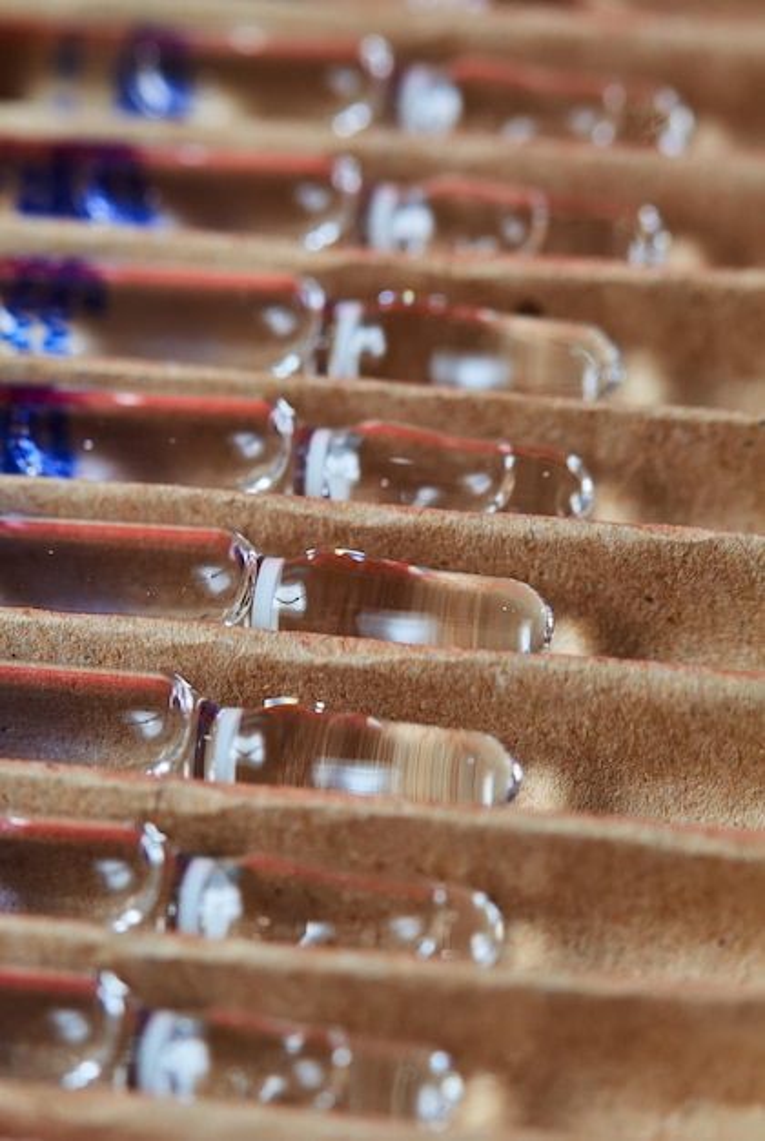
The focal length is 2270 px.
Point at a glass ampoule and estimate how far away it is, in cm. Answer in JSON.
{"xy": [507, 223], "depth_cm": 18.0}
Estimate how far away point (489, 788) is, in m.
0.14
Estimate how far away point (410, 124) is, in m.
0.19
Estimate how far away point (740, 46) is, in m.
0.19
